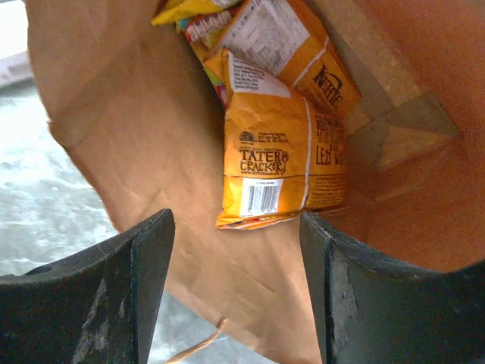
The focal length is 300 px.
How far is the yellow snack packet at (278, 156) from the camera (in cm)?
27.1
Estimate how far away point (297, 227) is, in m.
0.299
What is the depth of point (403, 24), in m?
0.285
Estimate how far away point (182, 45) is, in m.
0.253
